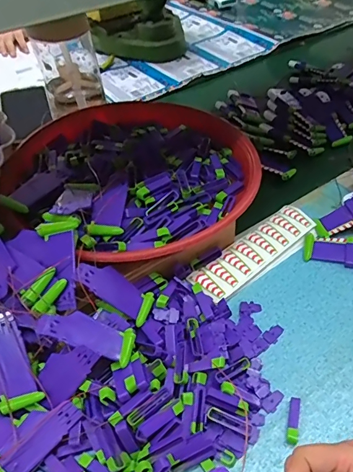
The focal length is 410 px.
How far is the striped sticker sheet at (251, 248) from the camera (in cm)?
54.5
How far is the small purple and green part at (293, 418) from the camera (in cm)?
41.7
